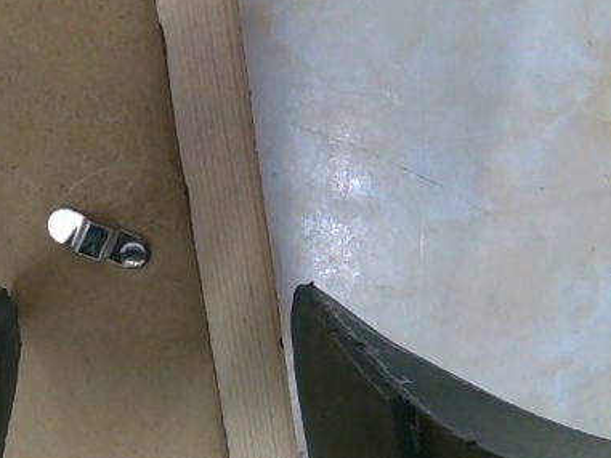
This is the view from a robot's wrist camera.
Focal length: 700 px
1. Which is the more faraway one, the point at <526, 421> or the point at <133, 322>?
The point at <133, 322>.
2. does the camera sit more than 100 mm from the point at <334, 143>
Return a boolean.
True
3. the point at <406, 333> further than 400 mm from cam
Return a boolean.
False
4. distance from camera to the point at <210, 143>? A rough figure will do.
Approximately 140 mm.
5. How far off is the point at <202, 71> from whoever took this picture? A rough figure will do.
Approximately 136 mm.
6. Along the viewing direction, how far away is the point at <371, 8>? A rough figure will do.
Approximately 152 mm.
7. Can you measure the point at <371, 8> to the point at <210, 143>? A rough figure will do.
Approximately 46 mm.
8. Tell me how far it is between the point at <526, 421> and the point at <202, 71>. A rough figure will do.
Approximately 86 mm.
